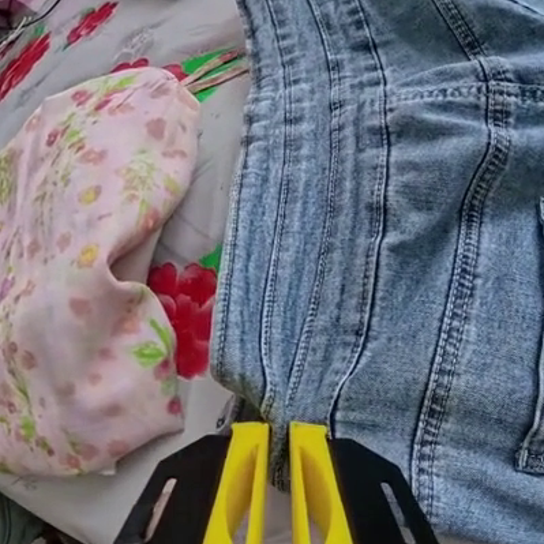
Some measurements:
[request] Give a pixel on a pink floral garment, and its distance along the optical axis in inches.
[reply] (48, 291), 10.7 in
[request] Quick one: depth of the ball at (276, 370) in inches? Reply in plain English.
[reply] No ball in view, so I can't say.
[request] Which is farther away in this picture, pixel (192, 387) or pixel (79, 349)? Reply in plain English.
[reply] In terms of distance to the camera, between pixel (192, 387) and pixel (79, 349) the larger belongs to pixel (192, 387).
